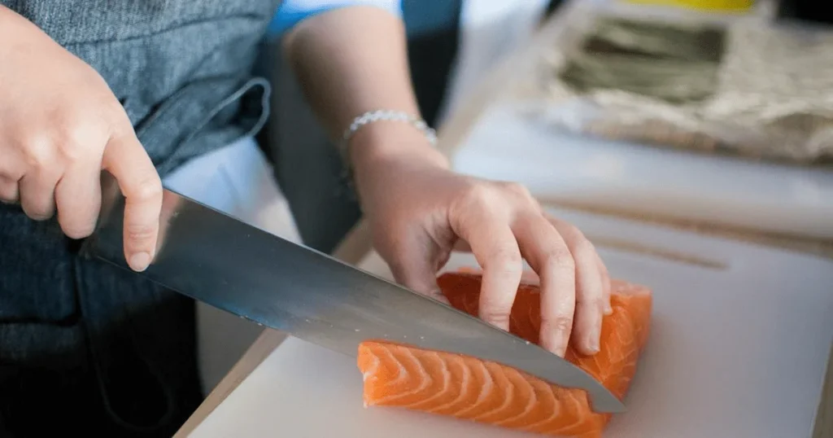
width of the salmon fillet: 8 centimeters
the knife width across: 4 centimeters
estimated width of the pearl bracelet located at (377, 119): 5 centimeters
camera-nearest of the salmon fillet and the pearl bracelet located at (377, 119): The salmon fillet
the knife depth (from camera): 55 centimeters
